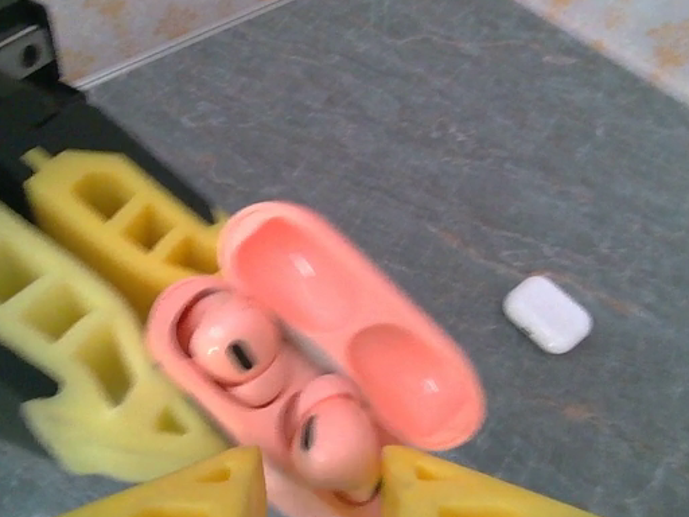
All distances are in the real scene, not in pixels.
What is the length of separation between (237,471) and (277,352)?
2.5 cm

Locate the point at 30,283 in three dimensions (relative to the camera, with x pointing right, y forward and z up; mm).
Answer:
(-60, 97, -5)

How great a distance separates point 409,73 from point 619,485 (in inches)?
16.99

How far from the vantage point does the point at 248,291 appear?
10.2 centimetres

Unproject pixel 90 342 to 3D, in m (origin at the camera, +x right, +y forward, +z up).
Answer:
(-0.046, 0.093, -0.015)

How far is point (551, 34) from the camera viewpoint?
61.8cm

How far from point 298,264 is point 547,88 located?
54.4 centimetres

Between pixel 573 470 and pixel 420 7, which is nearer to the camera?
pixel 573 470

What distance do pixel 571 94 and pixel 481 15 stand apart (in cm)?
15.9

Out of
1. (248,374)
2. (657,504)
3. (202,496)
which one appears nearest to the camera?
(202,496)

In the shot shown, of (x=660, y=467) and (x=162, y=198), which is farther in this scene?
(x=660, y=467)

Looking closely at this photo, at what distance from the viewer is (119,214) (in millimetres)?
108

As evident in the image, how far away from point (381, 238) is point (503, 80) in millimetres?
251

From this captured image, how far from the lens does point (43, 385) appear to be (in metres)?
0.086

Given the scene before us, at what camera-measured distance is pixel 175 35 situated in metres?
0.684

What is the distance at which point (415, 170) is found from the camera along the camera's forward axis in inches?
19.58

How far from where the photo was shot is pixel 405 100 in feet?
1.806

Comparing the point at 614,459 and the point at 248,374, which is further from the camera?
the point at 614,459

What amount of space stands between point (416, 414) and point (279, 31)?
1.970 feet

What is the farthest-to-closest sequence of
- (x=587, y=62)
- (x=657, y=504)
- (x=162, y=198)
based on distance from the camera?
(x=587, y=62) → (x=657, y=504) → (x=162, y=198)

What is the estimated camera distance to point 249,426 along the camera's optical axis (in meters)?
0.095

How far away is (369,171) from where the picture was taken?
49.6 cm

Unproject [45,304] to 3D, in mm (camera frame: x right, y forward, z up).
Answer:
(-55, 93, -8)
